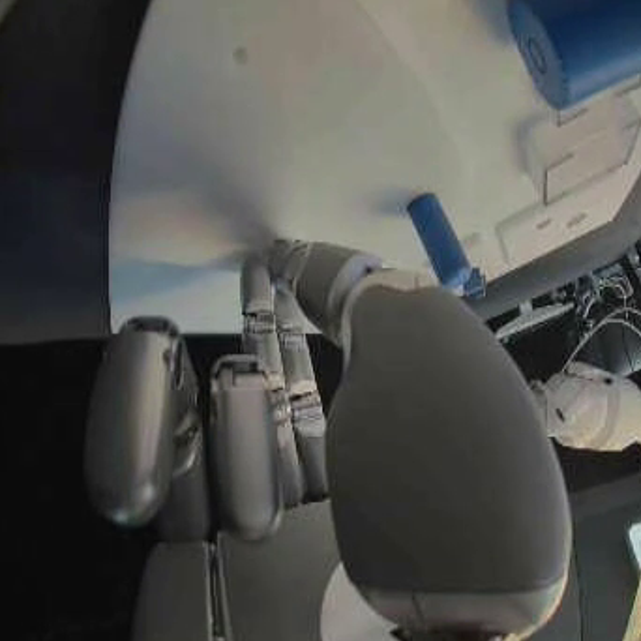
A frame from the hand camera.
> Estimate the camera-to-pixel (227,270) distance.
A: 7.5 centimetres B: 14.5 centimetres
B
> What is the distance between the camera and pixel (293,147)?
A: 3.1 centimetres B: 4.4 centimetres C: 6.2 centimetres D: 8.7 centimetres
D
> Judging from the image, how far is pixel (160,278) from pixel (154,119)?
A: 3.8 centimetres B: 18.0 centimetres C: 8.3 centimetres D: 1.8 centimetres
C
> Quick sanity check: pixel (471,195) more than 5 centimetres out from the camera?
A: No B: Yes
B
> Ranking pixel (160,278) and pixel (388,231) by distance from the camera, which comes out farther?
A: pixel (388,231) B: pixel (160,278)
A
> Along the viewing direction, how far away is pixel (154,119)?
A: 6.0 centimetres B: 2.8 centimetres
A
